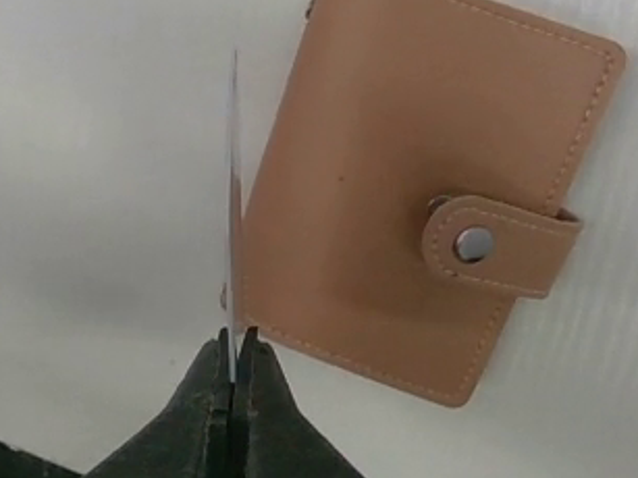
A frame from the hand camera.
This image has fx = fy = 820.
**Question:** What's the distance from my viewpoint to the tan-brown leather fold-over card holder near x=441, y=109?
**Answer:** Approximately 0.202 metres.

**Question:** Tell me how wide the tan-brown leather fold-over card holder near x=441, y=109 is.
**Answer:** It's about 0.082 metres across.

